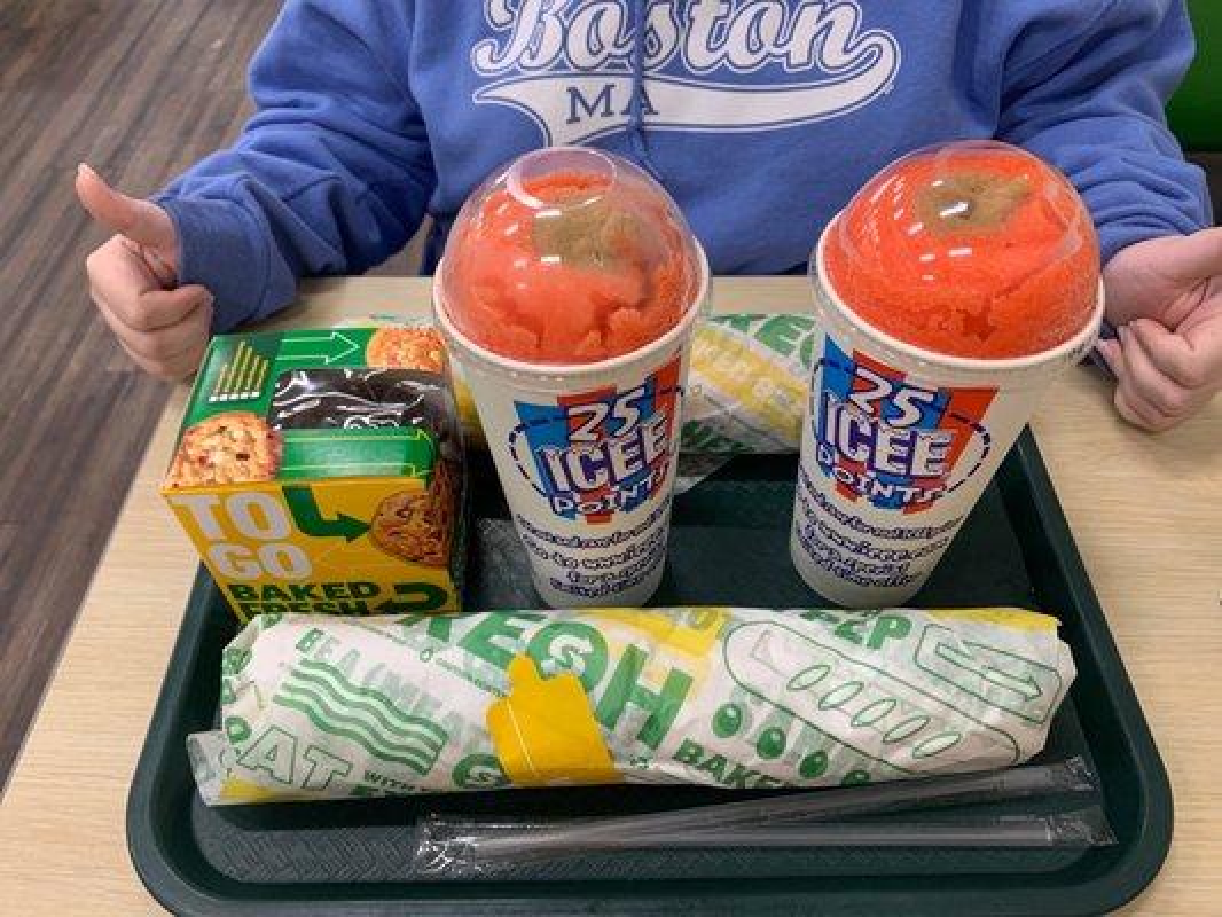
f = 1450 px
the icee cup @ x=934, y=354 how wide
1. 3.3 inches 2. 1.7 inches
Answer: 1
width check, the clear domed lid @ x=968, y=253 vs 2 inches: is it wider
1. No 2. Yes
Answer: 2
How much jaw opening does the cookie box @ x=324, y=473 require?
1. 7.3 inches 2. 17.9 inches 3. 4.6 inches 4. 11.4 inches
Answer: 3
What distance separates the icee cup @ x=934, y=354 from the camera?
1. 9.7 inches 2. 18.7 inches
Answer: 2
